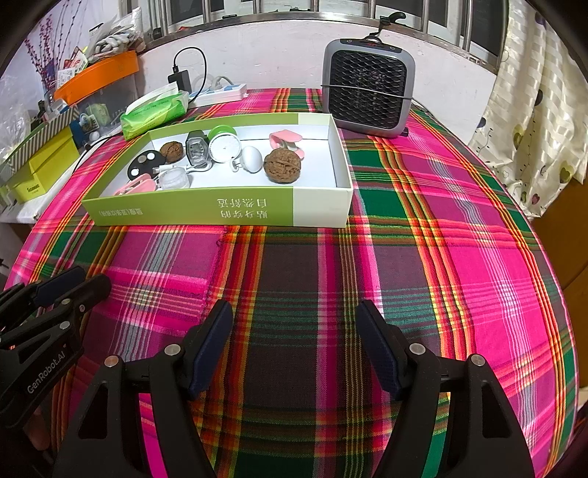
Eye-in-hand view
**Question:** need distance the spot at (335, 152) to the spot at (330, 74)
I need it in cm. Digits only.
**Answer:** 12.6

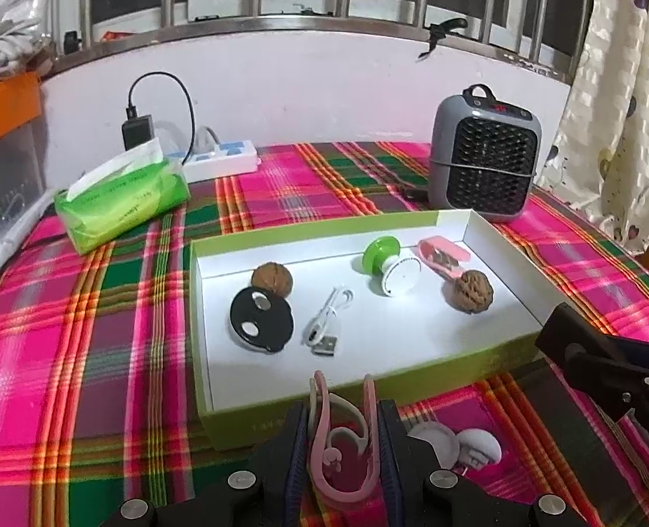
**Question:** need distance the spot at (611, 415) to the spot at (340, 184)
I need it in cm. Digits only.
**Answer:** 36.6

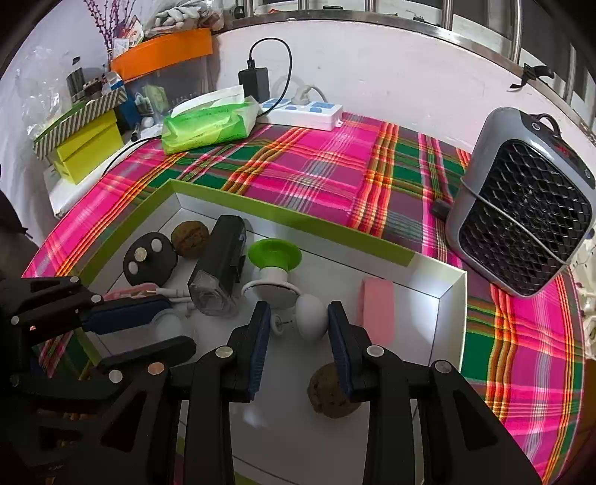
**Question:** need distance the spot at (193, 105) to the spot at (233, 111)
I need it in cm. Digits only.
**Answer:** 6.5

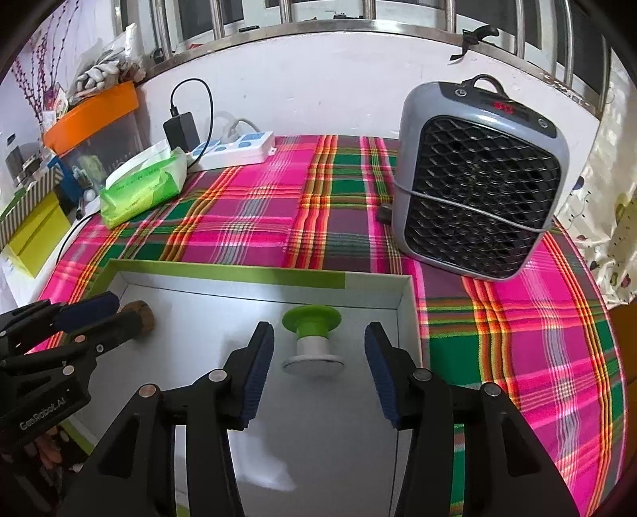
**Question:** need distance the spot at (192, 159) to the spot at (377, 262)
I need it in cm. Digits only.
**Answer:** 31.2

